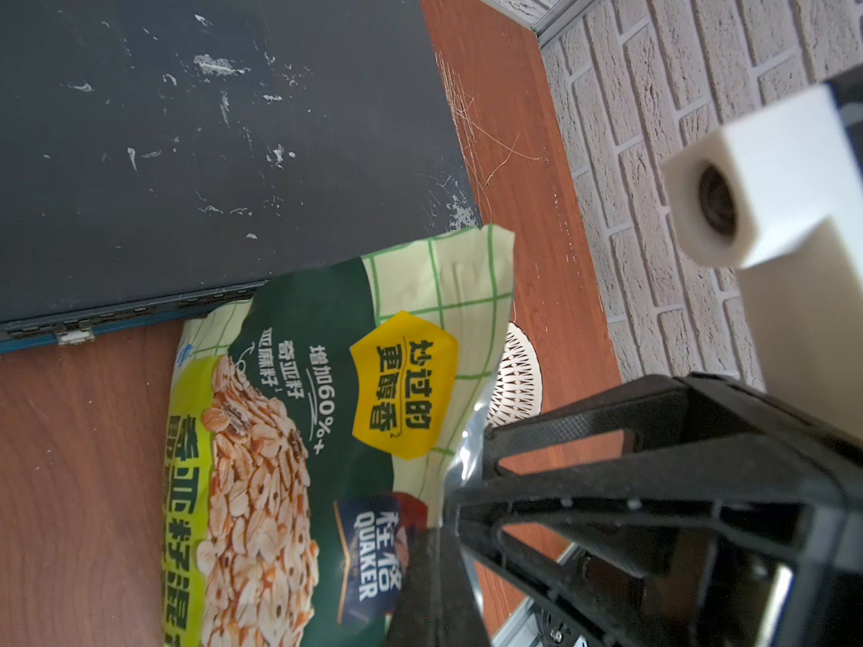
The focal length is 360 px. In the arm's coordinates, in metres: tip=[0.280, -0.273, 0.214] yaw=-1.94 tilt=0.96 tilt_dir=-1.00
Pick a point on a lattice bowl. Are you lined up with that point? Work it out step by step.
Lattice bowl: pixel (519, 376)
Going straight down, the gripper lands at: (361, 513)
Gap right in the picture ≈ 0.240 m
Gap up in the picture ≈ 0.080 m
Picture right, in the arm's axes = (cos(yaw), sin(yaw)) = (cos(-1.94), sin(-1.94)) = (-0.361, -0.933)
Picture up, in the arm's axes = (-sin(yaw), cos(yaw)) = (0.933, -0.361)
Move = gap right × picture right + gap up × picture up = 0.240 × (-0.361, -0.933) + 0.080 × (0.933, -0.361) = (-0.012, -0.253) m
Target = tip + move = (0.280, -0.273) + (-0.012, -0.253) = (0.268, -0.526) m
Length of the move = √((-0.012)² + (-0.253)²) = 0.253 m
Lined up (within 0.02 m)? 0.253 ≥ 0.02, so no
